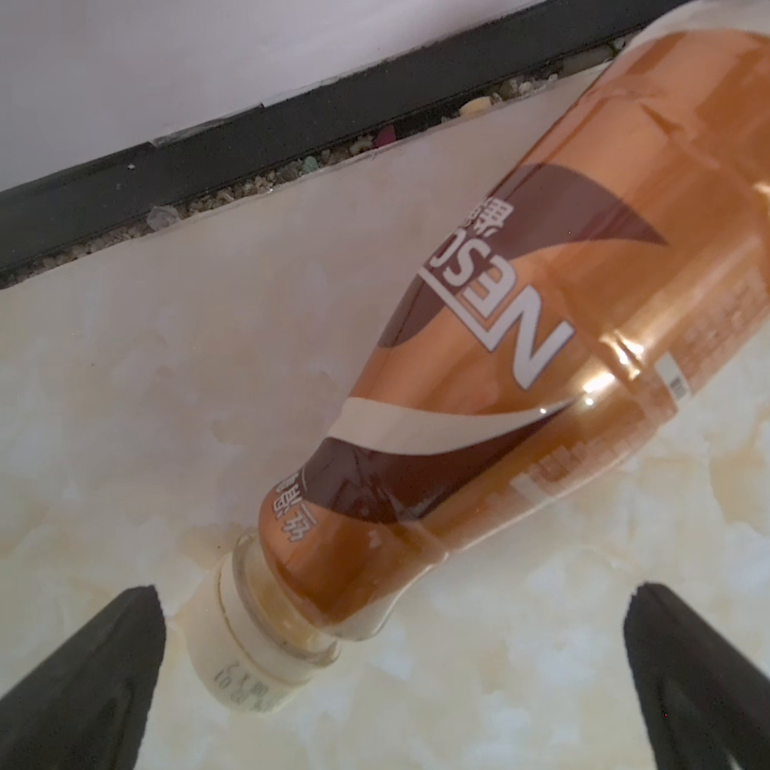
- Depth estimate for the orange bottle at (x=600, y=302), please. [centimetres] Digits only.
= 8.8
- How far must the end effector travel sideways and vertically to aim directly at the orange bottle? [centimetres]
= right 3.7; up 5.1
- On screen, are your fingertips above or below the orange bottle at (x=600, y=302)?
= below
